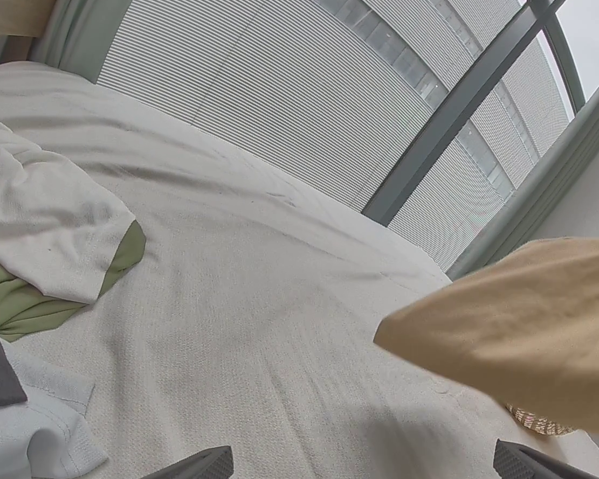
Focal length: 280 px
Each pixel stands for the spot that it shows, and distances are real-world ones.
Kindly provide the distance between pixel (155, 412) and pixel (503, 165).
I'd say 1.90 m.

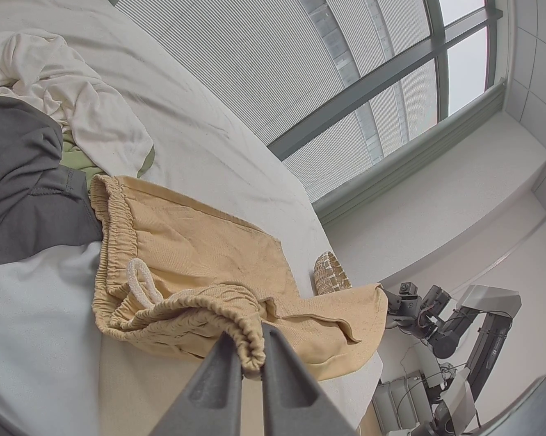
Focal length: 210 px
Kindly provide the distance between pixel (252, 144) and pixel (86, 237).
I'd say 0.96 m.

